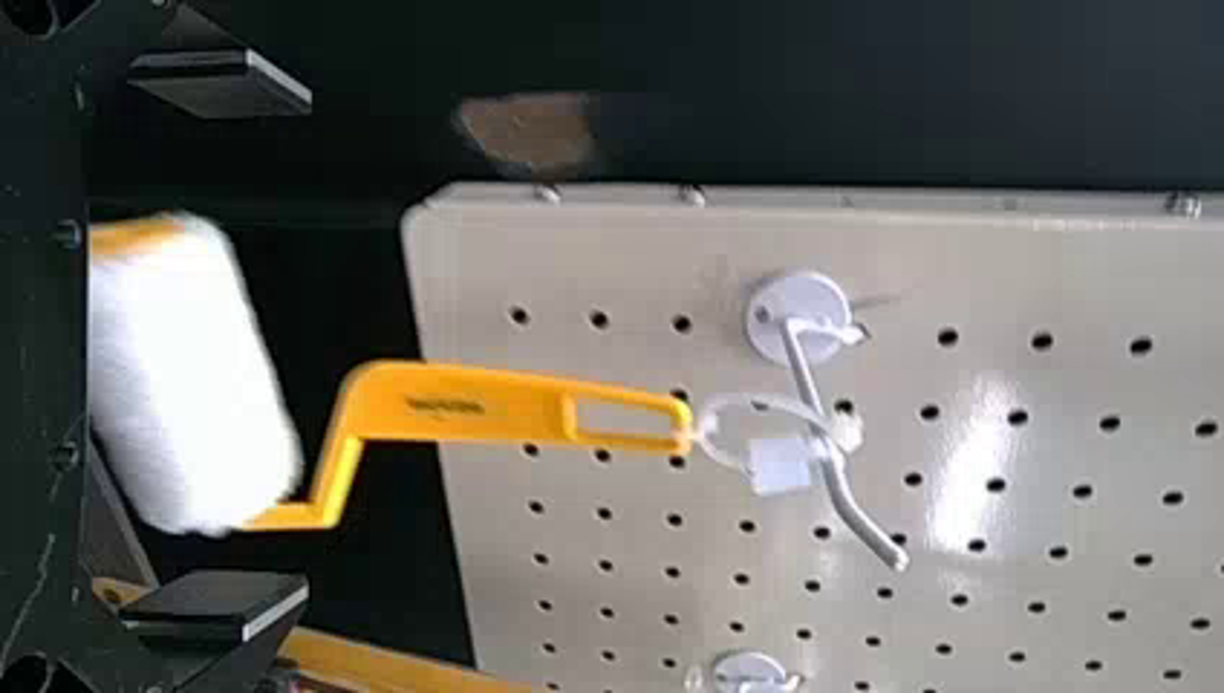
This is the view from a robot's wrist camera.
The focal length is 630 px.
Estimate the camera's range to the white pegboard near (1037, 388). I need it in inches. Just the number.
8.1
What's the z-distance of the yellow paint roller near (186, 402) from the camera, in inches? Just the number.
6.1
